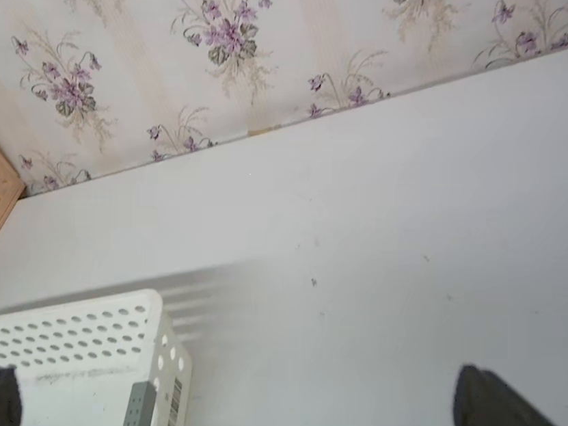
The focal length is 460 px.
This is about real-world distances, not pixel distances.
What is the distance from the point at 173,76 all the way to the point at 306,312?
34.3 cm

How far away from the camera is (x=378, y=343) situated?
0.368 metres

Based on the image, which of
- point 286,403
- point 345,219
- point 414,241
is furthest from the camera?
point 345,219

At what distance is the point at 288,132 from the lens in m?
0.562

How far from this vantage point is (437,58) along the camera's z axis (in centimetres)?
56.3

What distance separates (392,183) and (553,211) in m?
0.127

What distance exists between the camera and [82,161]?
0.666 meters

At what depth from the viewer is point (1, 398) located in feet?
0.296

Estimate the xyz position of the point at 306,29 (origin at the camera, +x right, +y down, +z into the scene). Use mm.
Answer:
(27, -208, 540)

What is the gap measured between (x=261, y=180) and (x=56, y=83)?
32.4cm

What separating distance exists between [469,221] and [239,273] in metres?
0.203

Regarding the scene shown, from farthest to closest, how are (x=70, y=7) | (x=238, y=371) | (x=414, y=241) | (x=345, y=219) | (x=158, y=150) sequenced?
(x=158, y=150) → (x=70, y=7) → (x=345, y=219) → (x=414, y=241) → (x=238, y=371)

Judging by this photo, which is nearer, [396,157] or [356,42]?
[396,157]

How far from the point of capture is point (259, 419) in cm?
35.7

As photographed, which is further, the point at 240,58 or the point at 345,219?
the point at 240,58

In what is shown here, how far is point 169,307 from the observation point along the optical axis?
44.5cm

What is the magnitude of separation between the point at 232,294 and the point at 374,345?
0.431 feet

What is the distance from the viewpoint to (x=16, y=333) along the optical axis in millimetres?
398

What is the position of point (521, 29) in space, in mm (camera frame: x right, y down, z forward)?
(268, -199, 539)

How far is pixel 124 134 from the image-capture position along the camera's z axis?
64.0cm

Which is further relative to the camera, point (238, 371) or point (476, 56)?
point (476, 56)

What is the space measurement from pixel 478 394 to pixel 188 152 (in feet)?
1.936

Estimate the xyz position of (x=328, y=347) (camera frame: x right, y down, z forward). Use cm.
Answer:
(3.1, 9.1, 37.6)
